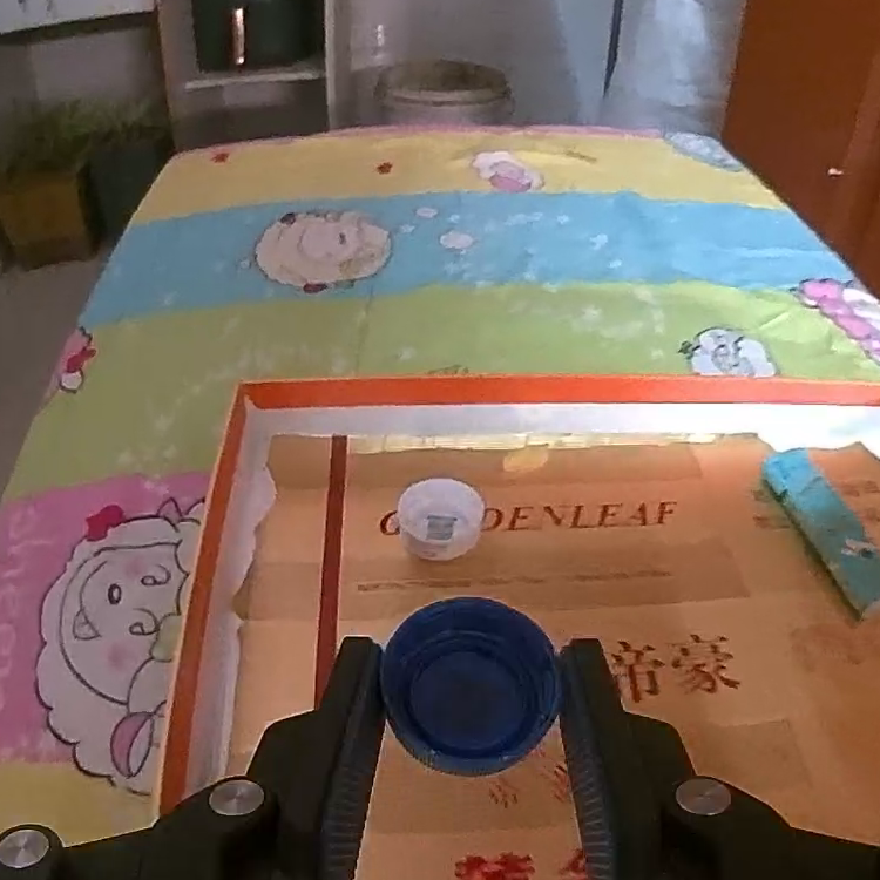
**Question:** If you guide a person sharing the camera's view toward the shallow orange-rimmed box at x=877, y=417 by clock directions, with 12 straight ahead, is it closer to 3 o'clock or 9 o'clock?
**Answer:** 3 o'clock

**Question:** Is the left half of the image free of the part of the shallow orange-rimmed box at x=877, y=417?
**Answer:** yes

